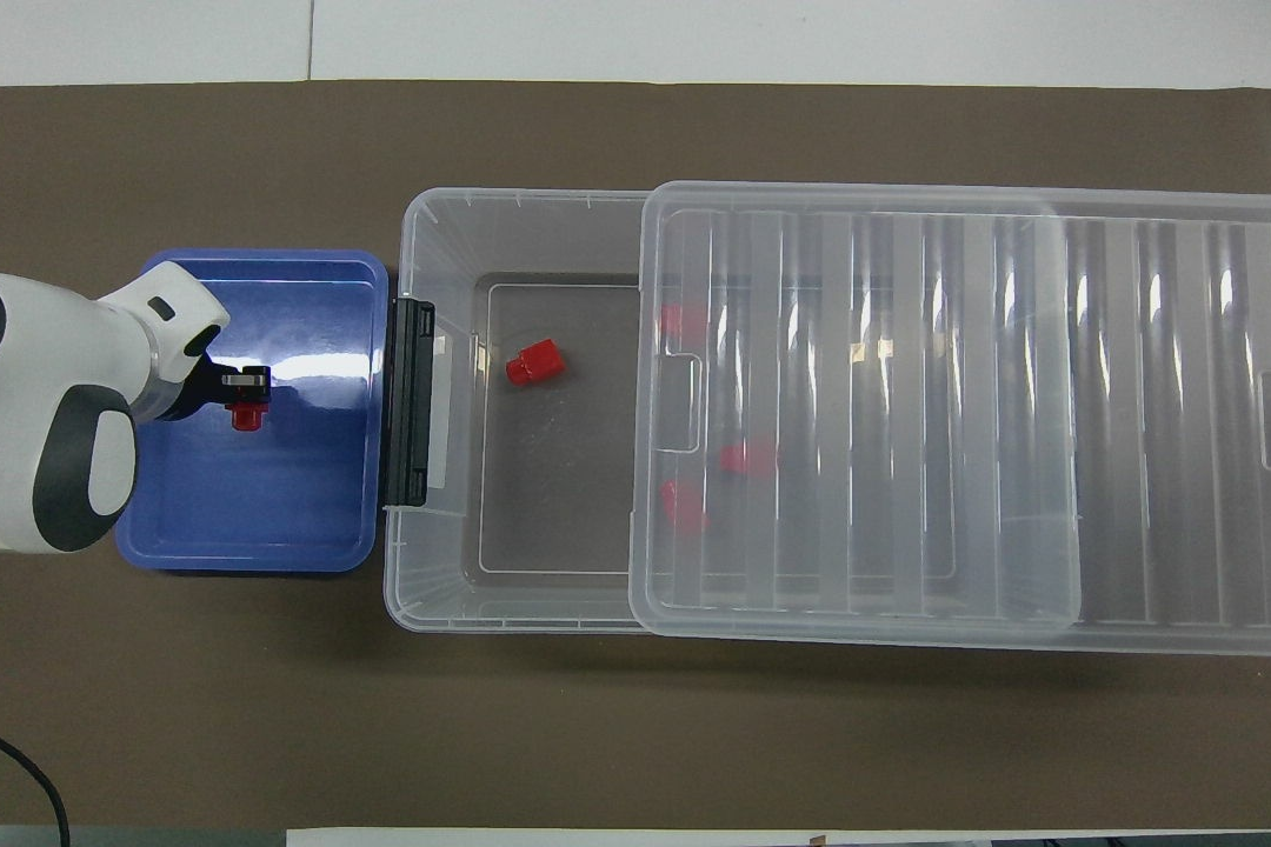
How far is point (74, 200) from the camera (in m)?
0.89
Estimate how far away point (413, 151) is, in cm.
89.0
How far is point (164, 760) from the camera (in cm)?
81.3
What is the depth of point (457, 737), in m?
0.82
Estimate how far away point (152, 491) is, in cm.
84.1
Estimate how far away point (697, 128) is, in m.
0.89
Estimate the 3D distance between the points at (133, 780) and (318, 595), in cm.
25.3
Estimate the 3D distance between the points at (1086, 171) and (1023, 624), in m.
0.53
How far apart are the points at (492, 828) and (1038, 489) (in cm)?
61.4
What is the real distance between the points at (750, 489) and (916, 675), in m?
0.32
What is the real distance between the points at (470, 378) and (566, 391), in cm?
10.4
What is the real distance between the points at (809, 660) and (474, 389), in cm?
45.1
